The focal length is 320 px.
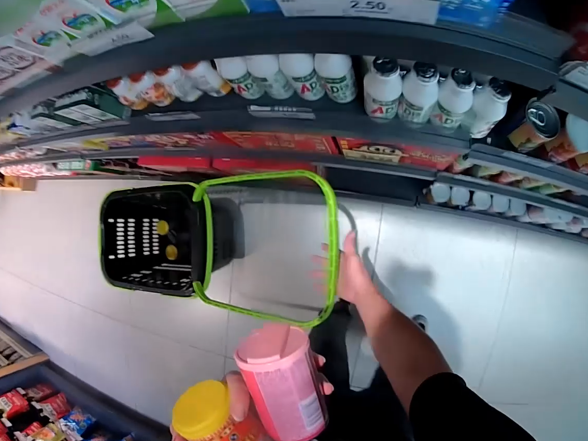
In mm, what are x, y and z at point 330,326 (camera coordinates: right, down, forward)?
(118, 335, 971)

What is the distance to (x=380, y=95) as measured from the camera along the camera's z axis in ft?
1.247

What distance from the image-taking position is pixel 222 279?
4.400 feet

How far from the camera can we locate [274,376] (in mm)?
230

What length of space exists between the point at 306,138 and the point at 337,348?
57.2 centimetres

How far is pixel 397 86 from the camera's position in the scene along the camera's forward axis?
363 millimetres

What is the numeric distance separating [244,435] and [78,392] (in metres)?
2.040

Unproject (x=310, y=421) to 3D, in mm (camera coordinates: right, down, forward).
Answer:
(17, 176, 241)

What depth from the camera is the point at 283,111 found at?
46.9 cm

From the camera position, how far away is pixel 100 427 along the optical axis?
1267 millimetres

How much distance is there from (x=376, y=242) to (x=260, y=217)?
0.476 meters

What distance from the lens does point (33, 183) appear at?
165.5 cm

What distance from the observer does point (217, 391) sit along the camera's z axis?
0.814ft

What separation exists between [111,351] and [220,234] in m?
1.005

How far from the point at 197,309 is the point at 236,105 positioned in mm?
1079

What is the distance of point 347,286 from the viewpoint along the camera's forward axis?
634mm

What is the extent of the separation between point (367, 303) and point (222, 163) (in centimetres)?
60.1

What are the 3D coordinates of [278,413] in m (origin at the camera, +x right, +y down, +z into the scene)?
(-0.012, 0.163, 0.235)
